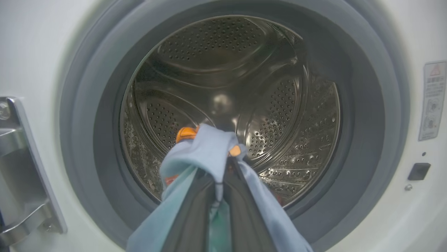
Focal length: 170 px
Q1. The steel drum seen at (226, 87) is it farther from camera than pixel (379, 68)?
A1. Yes.

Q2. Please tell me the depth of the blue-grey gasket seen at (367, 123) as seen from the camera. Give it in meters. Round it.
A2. 0.19 m.

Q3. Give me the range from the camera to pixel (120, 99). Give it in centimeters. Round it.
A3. 20 cm.

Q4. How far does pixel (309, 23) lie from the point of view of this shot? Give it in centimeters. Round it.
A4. 14 cm.

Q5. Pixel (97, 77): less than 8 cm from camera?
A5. No.

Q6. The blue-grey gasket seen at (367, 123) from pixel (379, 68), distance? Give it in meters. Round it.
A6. 0.07 m.

